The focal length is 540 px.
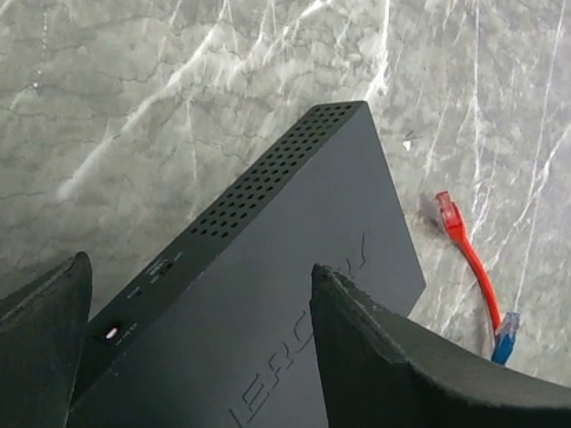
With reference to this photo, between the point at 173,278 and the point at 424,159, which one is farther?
the point at 424,159

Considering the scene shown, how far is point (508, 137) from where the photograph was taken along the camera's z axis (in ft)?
1.32

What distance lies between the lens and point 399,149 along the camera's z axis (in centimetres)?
28.8

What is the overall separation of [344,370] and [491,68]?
0.32m

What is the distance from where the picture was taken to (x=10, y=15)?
132mm

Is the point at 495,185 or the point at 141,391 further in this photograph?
the point at 495,185

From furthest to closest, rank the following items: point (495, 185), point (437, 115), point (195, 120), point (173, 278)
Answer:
point (495, 185)
point (437, 115)
point (195, 120)
point (173, 278)

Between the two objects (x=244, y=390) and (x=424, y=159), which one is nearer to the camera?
(x=244, y=390)

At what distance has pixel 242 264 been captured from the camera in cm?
16.9

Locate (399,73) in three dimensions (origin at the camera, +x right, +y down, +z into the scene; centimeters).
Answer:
(5.7, -7.2, 28.3)

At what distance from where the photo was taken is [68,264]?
0.436 feet

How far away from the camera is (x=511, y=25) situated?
394 mm

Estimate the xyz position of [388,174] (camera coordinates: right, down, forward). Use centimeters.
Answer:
(4.3, -1.7, 23.4)

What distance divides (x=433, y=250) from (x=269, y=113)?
158 millimetres

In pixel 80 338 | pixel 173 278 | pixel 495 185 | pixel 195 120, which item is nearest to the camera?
pixel 80 338

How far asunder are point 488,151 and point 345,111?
0.643ft

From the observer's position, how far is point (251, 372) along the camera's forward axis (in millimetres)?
174

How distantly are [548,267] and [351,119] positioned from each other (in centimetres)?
35.7

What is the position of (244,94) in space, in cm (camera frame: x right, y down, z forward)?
(-1.5, -4.4, 20.0)

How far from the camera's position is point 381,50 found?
0.882ft

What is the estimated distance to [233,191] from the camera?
19.3 centimetres

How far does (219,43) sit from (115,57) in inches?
1.74

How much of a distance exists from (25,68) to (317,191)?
0.11m
